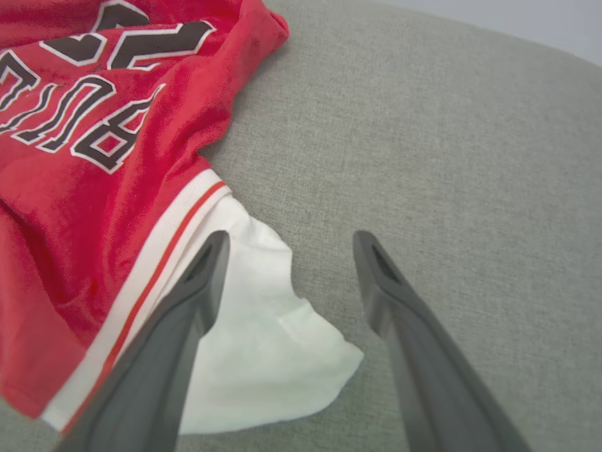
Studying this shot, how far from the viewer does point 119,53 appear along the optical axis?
195 mm

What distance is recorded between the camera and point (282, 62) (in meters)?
0.23

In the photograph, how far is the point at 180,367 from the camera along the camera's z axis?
0.222 feet

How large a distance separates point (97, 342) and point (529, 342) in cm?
21.6

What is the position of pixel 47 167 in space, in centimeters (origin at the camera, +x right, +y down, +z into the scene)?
(-12.9, -3.0, 15.0)

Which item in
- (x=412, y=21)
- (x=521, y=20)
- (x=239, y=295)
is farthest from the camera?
(x=521, y=20)

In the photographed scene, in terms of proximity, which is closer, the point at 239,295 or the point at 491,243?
the point at 239,295

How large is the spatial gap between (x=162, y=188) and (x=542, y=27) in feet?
1.94

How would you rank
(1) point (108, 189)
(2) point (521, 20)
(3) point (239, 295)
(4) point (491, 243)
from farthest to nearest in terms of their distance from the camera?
1. (2) point (521, 20)
2. (4) point (491, 243)
3. (1) point (108, 189)
4. (3) point (239, 295)

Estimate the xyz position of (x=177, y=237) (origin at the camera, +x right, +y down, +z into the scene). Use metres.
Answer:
(-0.059, 0.005, 0.148)

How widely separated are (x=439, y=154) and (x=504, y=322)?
110 millimetres

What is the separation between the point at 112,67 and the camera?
7.65 inches

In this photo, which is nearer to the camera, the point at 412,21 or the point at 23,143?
the point at 23,143

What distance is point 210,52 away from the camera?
0.21 metres

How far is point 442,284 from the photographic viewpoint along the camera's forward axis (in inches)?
6.90

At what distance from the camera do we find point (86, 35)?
0.19 metres

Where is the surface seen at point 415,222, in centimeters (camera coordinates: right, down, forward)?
(6.8, -0.2, 18.8)

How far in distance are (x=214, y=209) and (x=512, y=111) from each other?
24.5 centimetres

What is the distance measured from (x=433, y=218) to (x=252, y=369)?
13.4cm

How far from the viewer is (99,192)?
0.16 meters

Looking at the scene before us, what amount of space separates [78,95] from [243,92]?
101 mm

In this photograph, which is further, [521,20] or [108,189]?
[521,20]

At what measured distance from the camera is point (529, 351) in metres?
0.17
